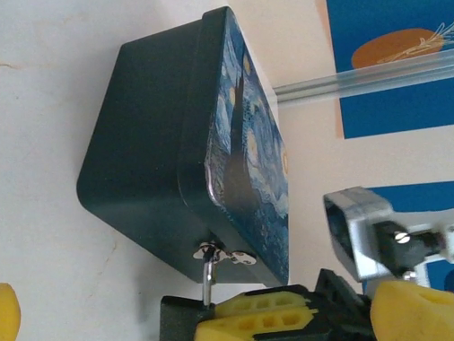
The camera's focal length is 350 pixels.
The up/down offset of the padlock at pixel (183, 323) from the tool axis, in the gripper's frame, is 9.4 cm down.
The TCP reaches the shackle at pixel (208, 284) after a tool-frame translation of 0.9 cm to the right, 7.7 cm down and 8.2 cm forward.
